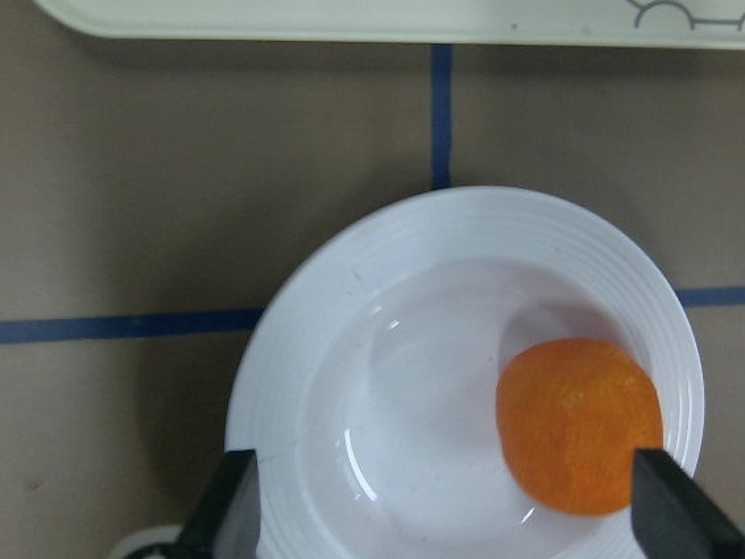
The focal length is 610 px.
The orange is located 4.2 inches from the end effector's fingertips.
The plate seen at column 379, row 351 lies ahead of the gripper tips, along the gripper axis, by 4.8 inches.
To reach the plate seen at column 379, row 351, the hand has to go left.
